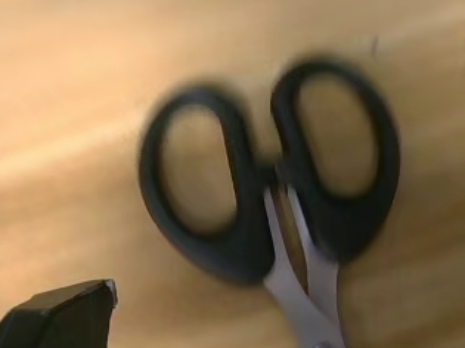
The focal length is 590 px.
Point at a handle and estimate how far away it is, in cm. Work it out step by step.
Position in the image: (235, 252)
Opposite edges: (150, 213), (261, 170)
Apparent span = sqrt((261 - 150)**2 + (213 - 170)**2) = 119 px
Physical span ~ 3.3 cm
Distance = focal length * physical span / apparent span = 590 * 3.3 / 119 = 16.4 cm
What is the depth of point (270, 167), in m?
0.165
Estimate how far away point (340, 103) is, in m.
0.170
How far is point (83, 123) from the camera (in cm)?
17.4
